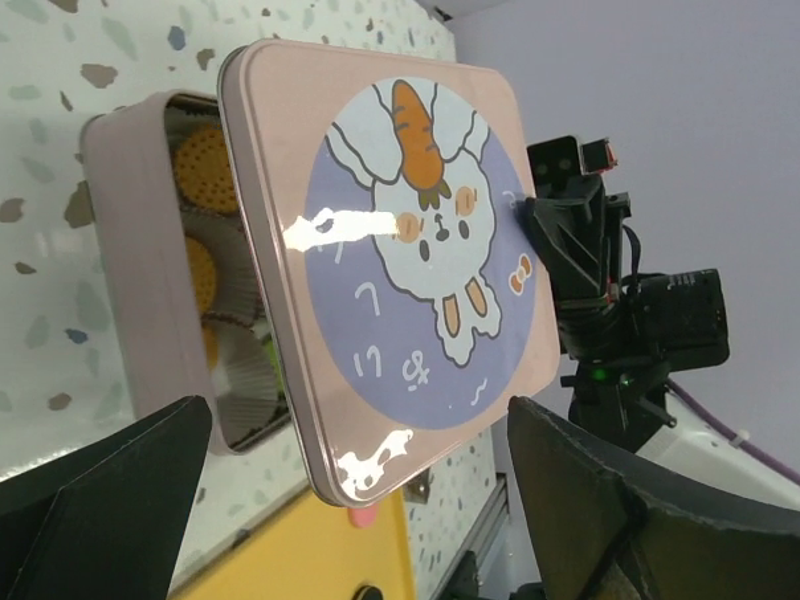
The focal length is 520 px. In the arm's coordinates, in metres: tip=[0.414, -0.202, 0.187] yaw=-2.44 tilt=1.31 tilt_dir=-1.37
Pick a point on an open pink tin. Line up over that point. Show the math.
Open pink tin: at (122, 266)
Where the gripper would land: (34, 406)
Error right in the picture ≈ 0.023 m
Error up in the picture ≈ 0.067 m
Picture right, in the arm's axes = (cos(yaw), sin(yaw)) = (cos(-2.44), sin(-2.44)) = (-0.764, -0.645)
Picture up, in the arm's axes = (-sin(yaw), cos(yaw)) = (0.645, -0.764)
Move = error right × picture right + error up × picture up = 0.023 × (-0.764, -0.645) + 0.067 × (0.645, -0.764) = (0.026, -0.066) m
Target = tip + move = (0.414, -0.202) + (0.026, -0.066) = (0.440, -0.268) m
Distance to move = √(0.026² + (-0.066)²) = 0.071 m
Lined up before the move (within 0.02 m)? 0.071 ≥ 0.02, so no
